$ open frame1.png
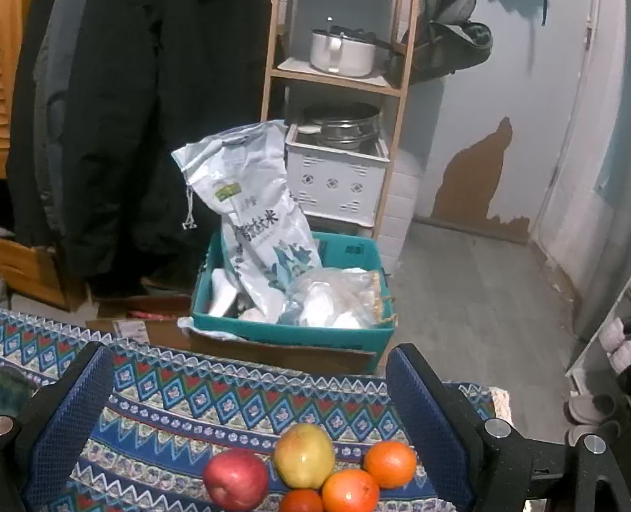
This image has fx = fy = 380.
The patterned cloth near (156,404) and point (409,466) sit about 32.3 cm from each other.
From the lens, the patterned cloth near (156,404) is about 43.9 cm away.
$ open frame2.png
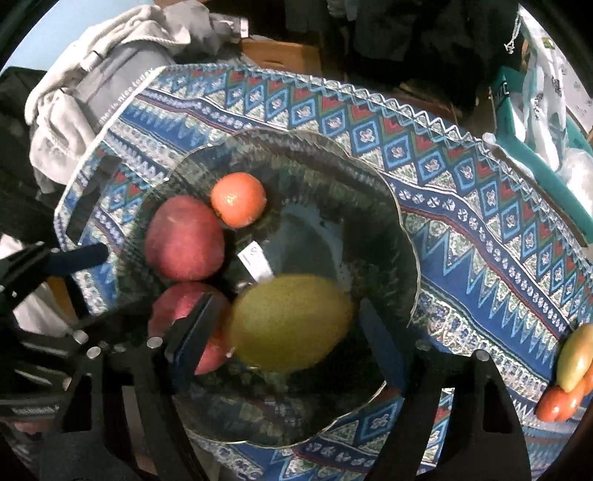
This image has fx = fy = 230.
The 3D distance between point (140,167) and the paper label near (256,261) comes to 22.7 cm.
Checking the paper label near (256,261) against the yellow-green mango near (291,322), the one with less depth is the yellow-green mango.
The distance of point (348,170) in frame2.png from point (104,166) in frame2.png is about 38.4 cm.
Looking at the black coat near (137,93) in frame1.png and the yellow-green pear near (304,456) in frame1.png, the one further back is the black coat.
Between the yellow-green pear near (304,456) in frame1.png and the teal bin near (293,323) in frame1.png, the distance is 29.4 cm.
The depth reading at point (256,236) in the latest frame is 20.1 cm.
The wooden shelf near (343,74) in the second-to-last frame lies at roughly 76.7 cm from the camera.
